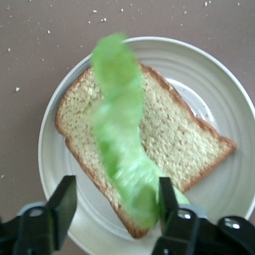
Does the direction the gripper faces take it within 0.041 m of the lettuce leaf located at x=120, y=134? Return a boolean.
true
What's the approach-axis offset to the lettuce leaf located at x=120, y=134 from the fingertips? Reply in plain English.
Counting only the direction the gripper points, the lettuce leaf located at x=120, y=134 is ahead of the jaw tips by 25 mm.
